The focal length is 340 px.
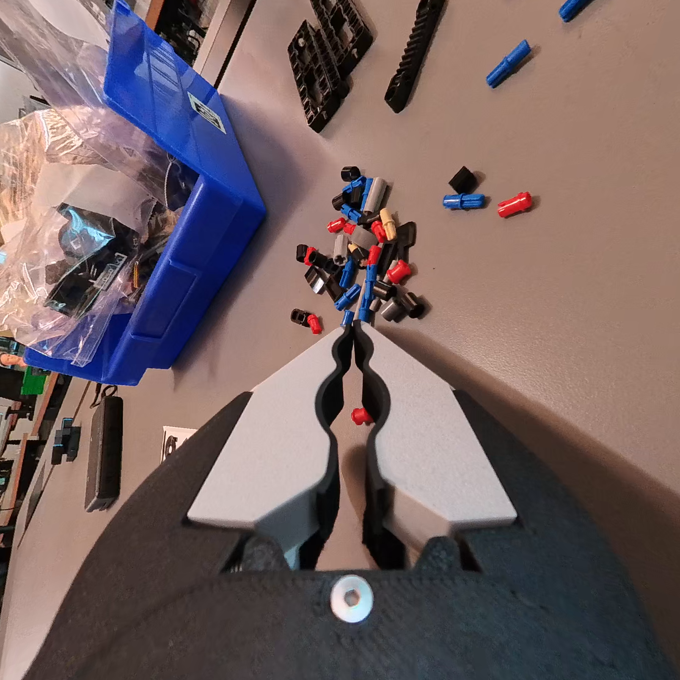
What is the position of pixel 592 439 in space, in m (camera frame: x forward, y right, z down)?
(0.087, 0.068, 0.027)

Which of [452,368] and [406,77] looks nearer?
[452,368]

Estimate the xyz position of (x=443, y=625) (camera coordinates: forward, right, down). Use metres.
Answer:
(0.043, 0.014, 0.039)

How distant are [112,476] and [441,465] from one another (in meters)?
0.45

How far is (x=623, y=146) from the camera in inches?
3.92

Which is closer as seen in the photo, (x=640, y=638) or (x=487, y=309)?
(x=640, y=638)

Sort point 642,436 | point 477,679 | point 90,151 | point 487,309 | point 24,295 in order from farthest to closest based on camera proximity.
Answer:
point 90,151 > point 24,295 > point 487,309 > point 642,436 > point 477,679

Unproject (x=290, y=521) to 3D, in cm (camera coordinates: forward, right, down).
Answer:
(6.5, -1.0, 3.6)

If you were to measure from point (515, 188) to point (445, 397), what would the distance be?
0.08 meters

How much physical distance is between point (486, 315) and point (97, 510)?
529mm

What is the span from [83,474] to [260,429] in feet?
2.06

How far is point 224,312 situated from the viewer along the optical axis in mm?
279

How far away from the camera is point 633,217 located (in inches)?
3.68

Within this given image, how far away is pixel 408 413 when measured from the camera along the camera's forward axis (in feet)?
0.28

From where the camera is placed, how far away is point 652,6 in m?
0.10

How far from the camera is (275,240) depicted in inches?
9.56

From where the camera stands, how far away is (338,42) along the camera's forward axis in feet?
0.73

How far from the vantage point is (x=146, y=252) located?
294 millimetres

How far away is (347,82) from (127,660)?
0.861 ft

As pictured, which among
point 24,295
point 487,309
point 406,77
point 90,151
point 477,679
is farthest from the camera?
point 90,151

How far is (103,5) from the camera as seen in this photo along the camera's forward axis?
0.964ft

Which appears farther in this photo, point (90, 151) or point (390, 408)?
point (90, 151)
